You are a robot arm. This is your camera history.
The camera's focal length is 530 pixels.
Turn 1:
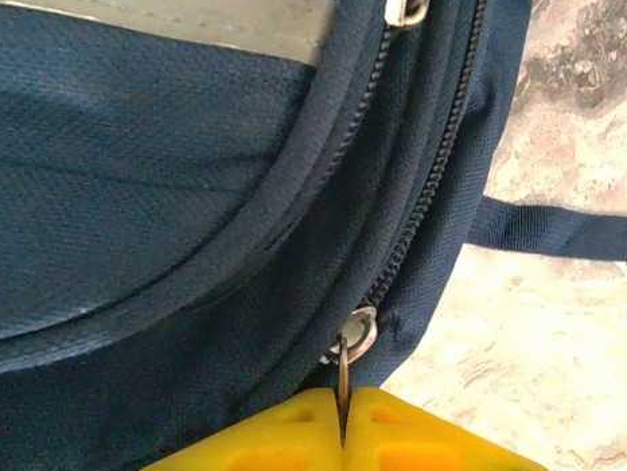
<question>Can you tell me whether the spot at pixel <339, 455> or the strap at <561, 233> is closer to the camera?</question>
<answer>the spot at pixel <339, 455></answer>
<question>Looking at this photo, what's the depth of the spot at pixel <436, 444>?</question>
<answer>7.0 cm</answer>
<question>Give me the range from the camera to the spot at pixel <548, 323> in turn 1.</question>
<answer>24.9 cm</answer>
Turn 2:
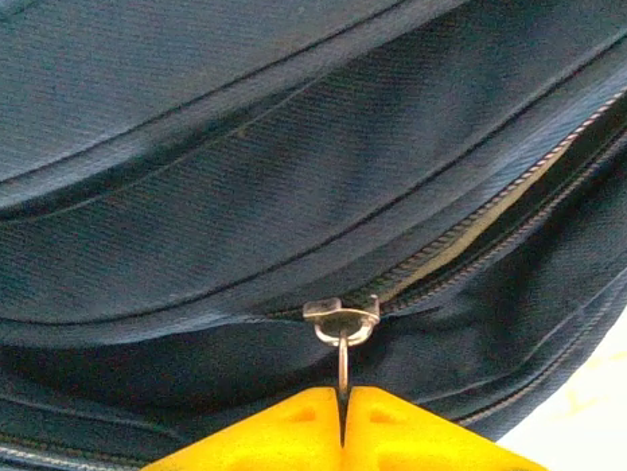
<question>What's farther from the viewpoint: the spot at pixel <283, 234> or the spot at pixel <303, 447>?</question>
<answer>the spot at pixel <283, 234></answer>
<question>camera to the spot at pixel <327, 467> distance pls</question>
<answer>6.6 cm</answer>
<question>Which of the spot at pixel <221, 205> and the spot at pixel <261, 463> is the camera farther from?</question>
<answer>the spot at pixel <221, 205></answer>
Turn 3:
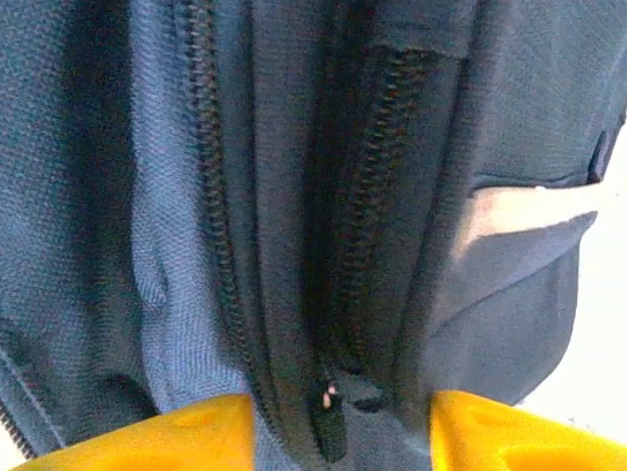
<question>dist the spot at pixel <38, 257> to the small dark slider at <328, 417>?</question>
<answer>5.6 cm</answer>
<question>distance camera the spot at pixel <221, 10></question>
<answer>6.4 cm</answer>
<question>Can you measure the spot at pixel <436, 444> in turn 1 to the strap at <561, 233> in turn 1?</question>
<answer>21.2 cm</answer>
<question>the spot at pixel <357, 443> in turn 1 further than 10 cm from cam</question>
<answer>no</answer>
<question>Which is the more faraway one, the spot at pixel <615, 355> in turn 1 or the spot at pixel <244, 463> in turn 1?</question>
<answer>the spot at pixel <615, 355> in turn 1</answer>
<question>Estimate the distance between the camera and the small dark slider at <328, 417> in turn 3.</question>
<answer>9.2 cm</answer>
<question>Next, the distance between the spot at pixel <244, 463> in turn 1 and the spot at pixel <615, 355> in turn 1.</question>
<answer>25.2 cm</answer>
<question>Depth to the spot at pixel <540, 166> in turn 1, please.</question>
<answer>25.3 cm</answer>
